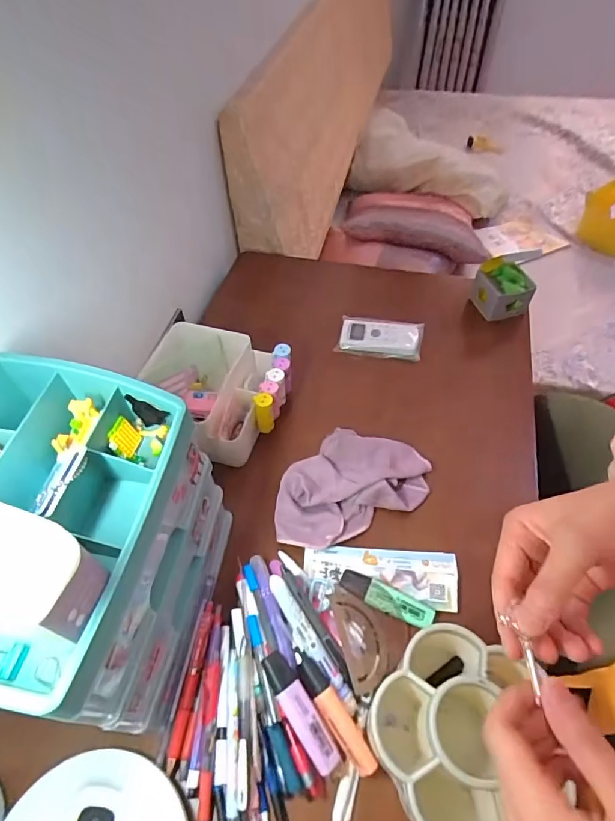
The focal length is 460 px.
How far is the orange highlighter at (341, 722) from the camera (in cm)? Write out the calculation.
Edge pixels: (296, 651), (373, 774)
Actual span ≈ 13.7 cm
Span in the image = √((373 - 296)² + (774 - 651)²) = 145 px
Distance from the camera = focal length × actual span / span in the image = 460 × 13.7 / 145 = 43.5 cm
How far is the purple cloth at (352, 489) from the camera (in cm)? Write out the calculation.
Edge pixels: (275, 530), (428, 460)
Actual span ≈ 21.2 cm
Span in the image = √((428 - 275)² + (530 - 460)²) = 168 px
Distance from the camera = focal length × actual span / span in the image = 460 × 21.2 / 168 = 58.0 cm
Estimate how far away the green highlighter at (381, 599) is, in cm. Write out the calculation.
Edge pixels: (341, 576), (433, 622)
Actual span ≈ 11.3 cm
Span in the image = √((433 - 341)² + (622 - 576)²) = 103 px
Distance from the camera = focal length × actual span / span in the image = 460 × 11.3 / 103 = 50.5 cm
